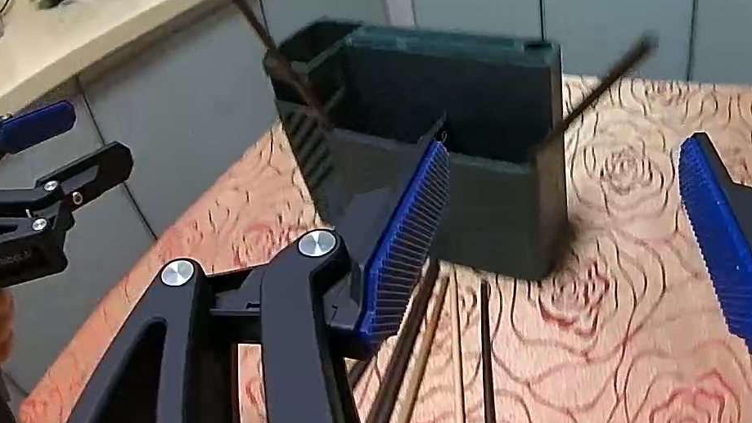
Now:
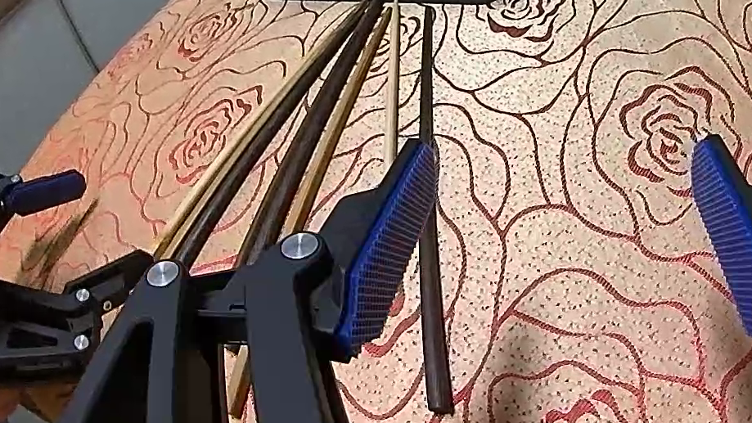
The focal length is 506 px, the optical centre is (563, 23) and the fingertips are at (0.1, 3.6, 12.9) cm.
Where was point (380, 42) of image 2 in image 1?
[440, 314]
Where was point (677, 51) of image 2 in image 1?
[702, 354]
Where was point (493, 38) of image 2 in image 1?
[544, 327]
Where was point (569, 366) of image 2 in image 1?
out of view
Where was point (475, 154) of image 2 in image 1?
out of view
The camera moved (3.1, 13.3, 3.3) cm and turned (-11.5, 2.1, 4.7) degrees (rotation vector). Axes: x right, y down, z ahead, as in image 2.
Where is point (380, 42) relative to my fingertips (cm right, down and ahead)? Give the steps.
Match in image 1: (440, 314)
Lens distortion: too large to triangulate
Depth ≈ 30.0 cm
Right of the camera ≈ -11.4 cm
Down from the camera ≈ 1.2 cm
From the fingertips = (right, down, depth) - fingertips = (-11.4, 1.2, 30.0) - (0.1, 3.6, 12.9) = (-11.5, -2.4, 17.1) cm
Between the fingers? no
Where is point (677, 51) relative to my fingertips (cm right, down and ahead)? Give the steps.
Match in image 1: (702, 354)
Lens distortion: too large to triangulate
Depth ≈ 27.1 cm
Right of the camera = (x - centre x) · depth / focal length = (677 - 563) · 27.1 / 506 = 6.1 cm
Down from the camera = (y - centre y) · depth / focal length = (51 - 23) · 27.1 / 506 = 1.5 cm
From the fingertips = (right, down, depth) - fingertips = (6.1, 1.5, 27.1) - (0.1, 3.6, 12.9) = (6.0, -2.1, 14.2) cm
Between the fingers? no
